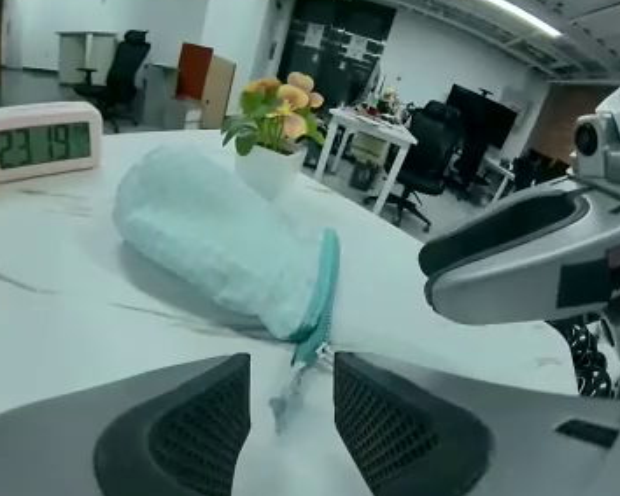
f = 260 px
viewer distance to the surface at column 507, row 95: 11.1 ft.
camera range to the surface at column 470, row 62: 10.9 ft.
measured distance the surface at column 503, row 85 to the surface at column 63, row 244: 17.5 ft.
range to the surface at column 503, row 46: 9.7 ft.
